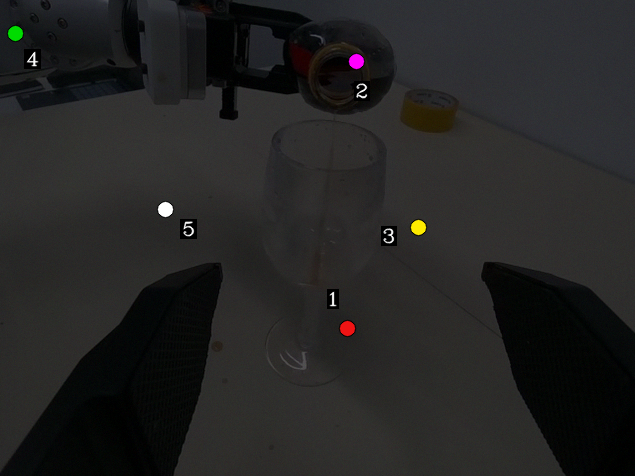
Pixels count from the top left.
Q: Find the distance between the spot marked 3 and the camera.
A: 437 mm.
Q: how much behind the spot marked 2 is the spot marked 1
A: 120 mm, approximately.
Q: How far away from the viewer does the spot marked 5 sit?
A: Approximately 430 mm.
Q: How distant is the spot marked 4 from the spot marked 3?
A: It comes to 379 mm.
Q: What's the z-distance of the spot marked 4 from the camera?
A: Looks like 240 mm.
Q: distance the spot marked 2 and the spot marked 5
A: Roughly 300 mm in a straight line.
